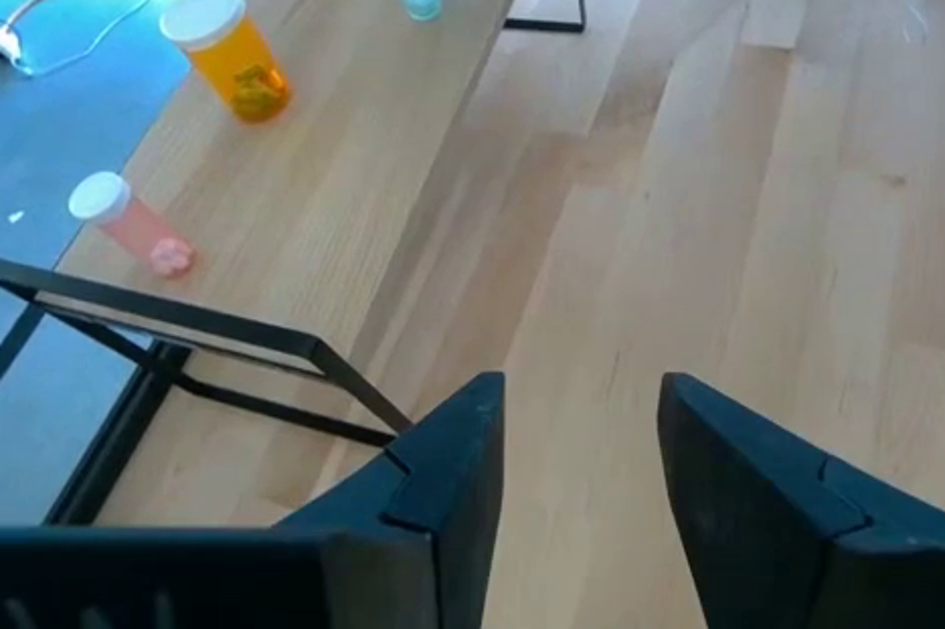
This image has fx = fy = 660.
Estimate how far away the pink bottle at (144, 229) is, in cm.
30.8
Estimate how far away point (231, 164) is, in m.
0.382
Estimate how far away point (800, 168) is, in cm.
48.3
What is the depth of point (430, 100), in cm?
37.8
